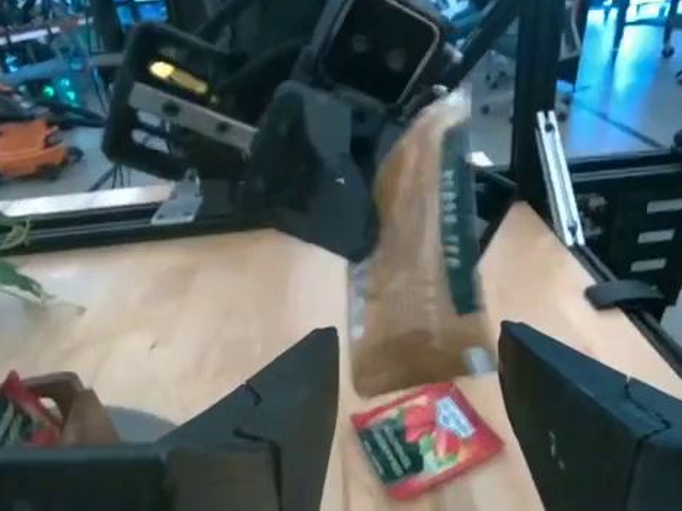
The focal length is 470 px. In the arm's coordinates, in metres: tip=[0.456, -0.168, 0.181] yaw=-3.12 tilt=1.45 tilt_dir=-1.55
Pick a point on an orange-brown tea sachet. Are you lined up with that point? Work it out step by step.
Orange-brown tea sachet: pixel (408, 264)
Going straight down, the gripper lands at: (414, 335)
Error right in the image ≈ -0.001 m
Error up in the image ≈ 0.017 m
Image right, in the arm's axes = (cos(yaw), sin(yaw)) = (cos(-3.12), sin(-3.12)) = (-1.000, -0.022)
Image up, in the arm's axes = (-sin(yaw), cos(yaw)) = (0.022, -1.000)
Move = error right × image right + error up × image up = -0.001 × (-1.000, -0.022) + 0.017 × (0.022, -1.000) = (0.001, -0.017) m
New position = tip + move = (0.456, -0.168) + (0.001, -0.017) = (0.457, -0.185) m
Distance to move = √(0.001² + (-0.017)²) = 0.017 m
Lined up (within 0.02 m)? 0.017 < 0.02, so yes
